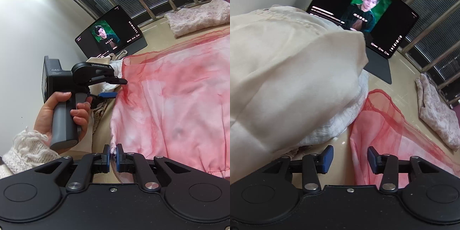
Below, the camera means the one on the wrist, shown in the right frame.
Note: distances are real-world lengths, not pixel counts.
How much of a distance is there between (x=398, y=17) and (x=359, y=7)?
0.118 metres

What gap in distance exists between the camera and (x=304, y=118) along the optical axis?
9.5 centimetres

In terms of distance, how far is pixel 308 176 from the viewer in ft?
0.226

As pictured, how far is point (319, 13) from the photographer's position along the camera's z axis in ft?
0.904

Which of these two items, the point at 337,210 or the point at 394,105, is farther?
the point at 394,105

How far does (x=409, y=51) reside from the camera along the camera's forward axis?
0.497 metres

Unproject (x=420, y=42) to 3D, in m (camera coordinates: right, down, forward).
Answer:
(0.337, -0.330, 0.456)

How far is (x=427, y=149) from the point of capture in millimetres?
277

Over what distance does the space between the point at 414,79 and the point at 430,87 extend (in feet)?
0.241

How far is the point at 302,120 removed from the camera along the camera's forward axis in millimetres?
94

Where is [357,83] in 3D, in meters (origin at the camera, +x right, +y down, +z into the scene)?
(0.016, -0.039, 0.160)

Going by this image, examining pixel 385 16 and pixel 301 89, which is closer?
pixel 301 89

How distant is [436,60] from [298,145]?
60.0 cm

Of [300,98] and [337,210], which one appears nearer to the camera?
[337,210]

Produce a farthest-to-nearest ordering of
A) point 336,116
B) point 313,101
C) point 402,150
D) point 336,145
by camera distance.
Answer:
point 402,150
point 336,145
point 336,116
point 313,101

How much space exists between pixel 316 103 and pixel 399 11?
0.379 m

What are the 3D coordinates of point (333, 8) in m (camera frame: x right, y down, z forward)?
(-0.035, -0.285, 0.269)

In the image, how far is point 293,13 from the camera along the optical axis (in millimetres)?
119

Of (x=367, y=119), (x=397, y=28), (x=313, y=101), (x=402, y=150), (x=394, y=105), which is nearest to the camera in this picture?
(x=313, y=101)

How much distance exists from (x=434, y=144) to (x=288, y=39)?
392 millimetres

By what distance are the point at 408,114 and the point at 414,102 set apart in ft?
0.239

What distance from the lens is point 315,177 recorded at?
68 millimetres

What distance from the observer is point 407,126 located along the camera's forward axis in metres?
0.271
